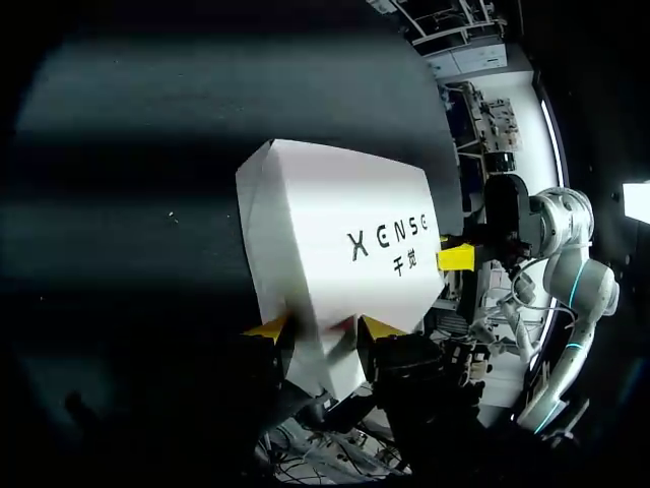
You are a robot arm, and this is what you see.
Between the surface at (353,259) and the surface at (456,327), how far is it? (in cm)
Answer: 204.5 cm.
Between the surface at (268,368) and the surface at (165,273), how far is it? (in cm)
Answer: 7.2 cm.
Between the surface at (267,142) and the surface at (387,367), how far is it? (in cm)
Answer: 10.8 cm.
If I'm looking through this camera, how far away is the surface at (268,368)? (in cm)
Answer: 6.4 cm.
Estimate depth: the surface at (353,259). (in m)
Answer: 0.115 m.
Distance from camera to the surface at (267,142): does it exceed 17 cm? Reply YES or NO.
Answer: NO.
